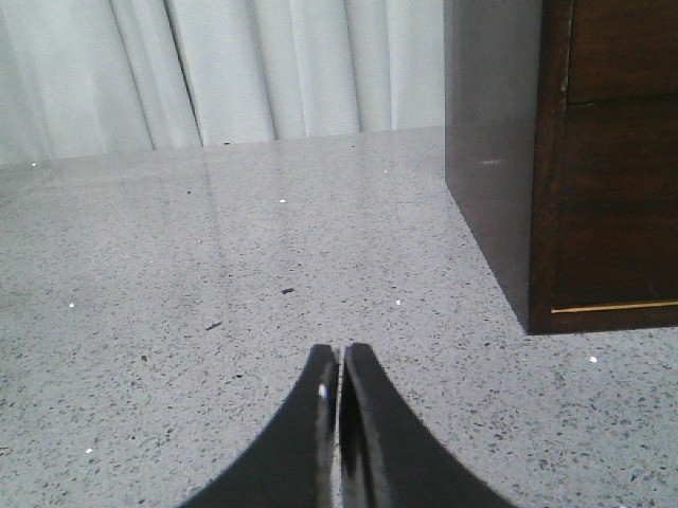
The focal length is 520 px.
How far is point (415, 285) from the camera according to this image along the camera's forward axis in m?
0.335

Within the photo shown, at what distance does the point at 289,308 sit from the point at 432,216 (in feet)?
0.547

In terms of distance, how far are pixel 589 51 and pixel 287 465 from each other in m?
0.209

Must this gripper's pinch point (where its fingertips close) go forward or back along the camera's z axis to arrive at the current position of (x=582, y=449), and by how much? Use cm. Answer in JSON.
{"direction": "forward", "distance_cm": 9.0}

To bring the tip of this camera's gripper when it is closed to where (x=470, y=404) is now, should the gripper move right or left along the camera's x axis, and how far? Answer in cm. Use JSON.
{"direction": "right", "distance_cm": 5.9}

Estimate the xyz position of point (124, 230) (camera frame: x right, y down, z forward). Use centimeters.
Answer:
(-19.9, -0.3, 48.5)

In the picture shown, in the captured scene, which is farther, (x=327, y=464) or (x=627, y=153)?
(x=627, y=153)

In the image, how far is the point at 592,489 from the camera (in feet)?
0.621

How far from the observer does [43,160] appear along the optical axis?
31.04 inches

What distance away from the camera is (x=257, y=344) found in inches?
11.57

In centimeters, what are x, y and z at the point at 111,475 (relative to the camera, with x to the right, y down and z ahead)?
(-9.5, 10.1, 22.0)

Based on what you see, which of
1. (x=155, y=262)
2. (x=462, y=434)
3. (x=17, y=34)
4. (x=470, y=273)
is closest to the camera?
(x=462, y=434)

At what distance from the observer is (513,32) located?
25.0cm

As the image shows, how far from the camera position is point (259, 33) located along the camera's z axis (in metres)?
0.711

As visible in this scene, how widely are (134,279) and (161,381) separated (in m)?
0.134

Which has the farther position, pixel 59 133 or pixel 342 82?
pixel 59 133

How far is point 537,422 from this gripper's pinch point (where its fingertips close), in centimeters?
14.1

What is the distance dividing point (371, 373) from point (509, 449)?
0.464ft

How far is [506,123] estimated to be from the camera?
0.271 meters

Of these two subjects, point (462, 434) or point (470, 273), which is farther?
point (470, 273)

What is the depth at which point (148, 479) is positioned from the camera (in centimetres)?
21.6

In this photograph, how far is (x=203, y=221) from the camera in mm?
483

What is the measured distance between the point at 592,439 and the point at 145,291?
288 mm

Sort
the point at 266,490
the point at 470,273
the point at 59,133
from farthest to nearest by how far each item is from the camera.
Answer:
the point at 59,133, the point at 470,273, the point at 266,490

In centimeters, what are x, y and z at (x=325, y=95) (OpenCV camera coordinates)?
(-1.9, -19.2, 73.0)

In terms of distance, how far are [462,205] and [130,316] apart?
264mm

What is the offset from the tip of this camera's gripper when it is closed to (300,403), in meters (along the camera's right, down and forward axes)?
(-0.006, -0.005, -0.031)
